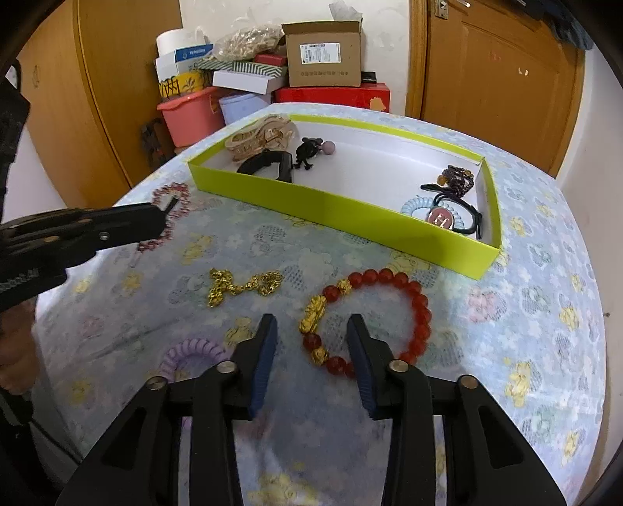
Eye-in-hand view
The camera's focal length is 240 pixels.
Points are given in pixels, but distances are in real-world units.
Operator: Measure the spot at 146,361 to the spot at 485,283, straight line.
Robot: roughly 0.232 m
Operator: Depth to the spot at 285,390, please.
Robot: The depth is 0.107 m.
Operator: what's the real distance the spot at 343,203 to the spot at 204,75
Robot: About 0.868 m.
Operator: How much distance separates the camera from the spot at 146,361?
Robot: 0.117 m or so.
Operator: What's the distance to the spot at 343,203 from the camera position?
Robot: Somewhere near 0.150 m.
